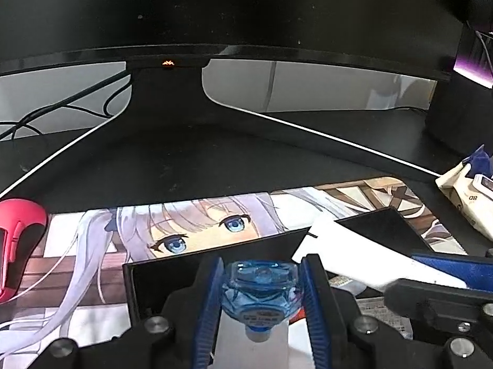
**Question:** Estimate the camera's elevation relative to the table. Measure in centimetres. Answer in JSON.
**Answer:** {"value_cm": 19.9}

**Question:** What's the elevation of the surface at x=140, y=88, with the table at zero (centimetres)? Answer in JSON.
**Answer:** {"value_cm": 6.0}

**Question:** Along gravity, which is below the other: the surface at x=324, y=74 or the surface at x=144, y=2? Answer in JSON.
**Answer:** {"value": "surface at x=324, y=74"}

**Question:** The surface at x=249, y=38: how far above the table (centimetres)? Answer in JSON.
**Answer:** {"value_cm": 14.9}

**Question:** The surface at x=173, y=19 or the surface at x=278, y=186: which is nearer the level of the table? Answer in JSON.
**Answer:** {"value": "surface at x=278, y=186"}

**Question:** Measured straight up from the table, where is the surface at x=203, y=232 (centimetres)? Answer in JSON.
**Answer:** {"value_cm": 0.0}

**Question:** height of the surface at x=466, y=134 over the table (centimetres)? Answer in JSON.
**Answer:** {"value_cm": 4.2}

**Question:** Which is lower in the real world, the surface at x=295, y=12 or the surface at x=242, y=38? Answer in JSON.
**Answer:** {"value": "surface at x=242, y=38"}

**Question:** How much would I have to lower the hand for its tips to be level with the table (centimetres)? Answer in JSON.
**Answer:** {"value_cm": 9.4}

